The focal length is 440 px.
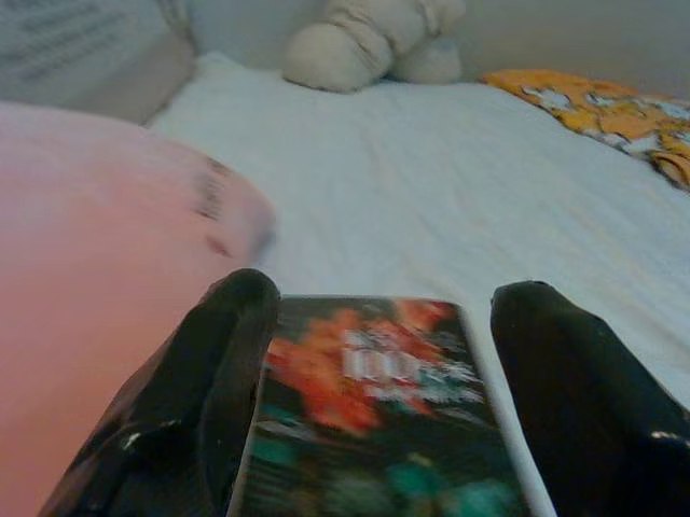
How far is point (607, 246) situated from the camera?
0.508m

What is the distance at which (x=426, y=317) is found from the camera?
1.142ft

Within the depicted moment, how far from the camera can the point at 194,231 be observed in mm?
229

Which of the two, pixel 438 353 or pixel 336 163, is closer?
pixel 438 353

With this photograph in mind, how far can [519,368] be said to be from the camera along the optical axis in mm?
90

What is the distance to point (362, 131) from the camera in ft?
2.419

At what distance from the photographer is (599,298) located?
16.26 inches

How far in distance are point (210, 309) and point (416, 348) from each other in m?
0.257

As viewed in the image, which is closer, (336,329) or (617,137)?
(336,329)

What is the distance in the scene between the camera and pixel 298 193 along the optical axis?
51.2cm

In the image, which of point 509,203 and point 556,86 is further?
point 556,86

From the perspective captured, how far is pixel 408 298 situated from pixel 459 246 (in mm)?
127

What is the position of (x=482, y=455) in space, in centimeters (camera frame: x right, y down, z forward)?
(7.9, 11.3, 25.4)

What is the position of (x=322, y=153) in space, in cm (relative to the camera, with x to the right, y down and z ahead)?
(-3.7, -15.6, 62.6)

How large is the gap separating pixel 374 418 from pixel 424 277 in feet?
0.568

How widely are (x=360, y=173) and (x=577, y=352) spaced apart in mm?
530

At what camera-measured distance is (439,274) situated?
0.413 metres
